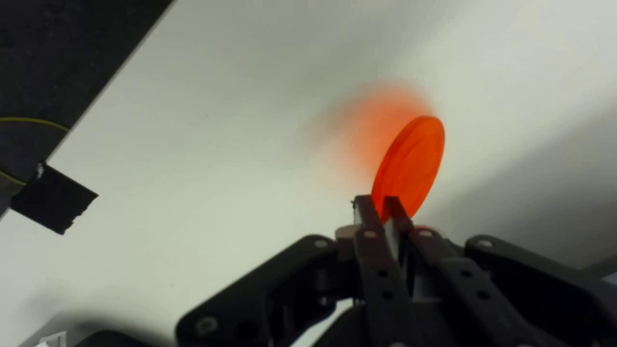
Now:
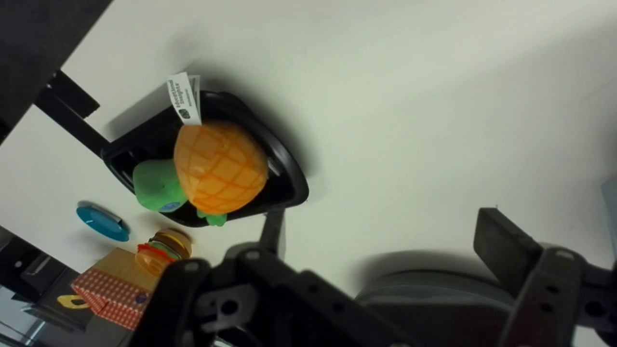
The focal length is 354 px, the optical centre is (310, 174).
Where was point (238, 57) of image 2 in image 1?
[105, 303]
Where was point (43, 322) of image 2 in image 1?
out of view
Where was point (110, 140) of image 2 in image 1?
out of view
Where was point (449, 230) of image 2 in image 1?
out of view
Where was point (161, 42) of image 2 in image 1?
[15, 309]
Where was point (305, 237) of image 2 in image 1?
out of view
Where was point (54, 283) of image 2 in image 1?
out of view
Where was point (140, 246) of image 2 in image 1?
out of view
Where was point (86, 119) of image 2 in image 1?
out of view
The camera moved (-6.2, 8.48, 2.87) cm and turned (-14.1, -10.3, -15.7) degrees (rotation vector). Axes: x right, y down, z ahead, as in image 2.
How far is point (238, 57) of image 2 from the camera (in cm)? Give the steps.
Match in image 1: (105, 303)
Lens distortion: small
Corrected for the turn = (105, 303) rotated by (14.1, 10.3, 15.7) degrees = (176, 161)
Parallax in y = 161 - 57 = 104 px
Pixels from centre = 161 - 174 = -13 px
Depth = (focal length · move down - pixels from centre · move ahead) / parallax = (354 · 8.48 - (-13) · 2.87) / 104 = (3001.92 - (-37.31)) / 104 = 3039.23 / 104 = 29.2 cm
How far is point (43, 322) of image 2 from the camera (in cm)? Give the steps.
Match in image 1: out of view, so can't triangulate
Depth by eye ≈ 219.1 cm
